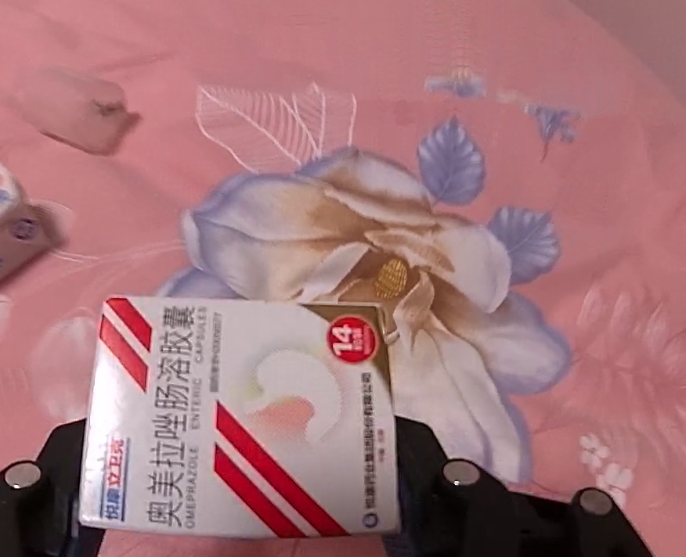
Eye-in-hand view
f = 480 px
<question>What's the depth of the surface at (382, 490) in this frame in mm? No need to be exact. Digits only.</question>
<answer>78</answer>
<question>Find the depth of the surface at (527, 273). [mm] No need to be exact. Digits only.</question>
<answer>258</answer>
<question>camera to the white medicine box seen at (242, 419) distance pls
[mm] No need to be exact. Digits only.</question>
<answer>77</answer>
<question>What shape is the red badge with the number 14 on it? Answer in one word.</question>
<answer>Round</answer>
<question>How far away does the surface at (102, 393) sit from the point where this was shot in mm? No need to be exact. Digits only.</question>
<answer>74</answer>
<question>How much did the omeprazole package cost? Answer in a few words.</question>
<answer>Can't tell from the photo</answer>
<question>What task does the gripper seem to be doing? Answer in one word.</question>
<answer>Grasping</answer>
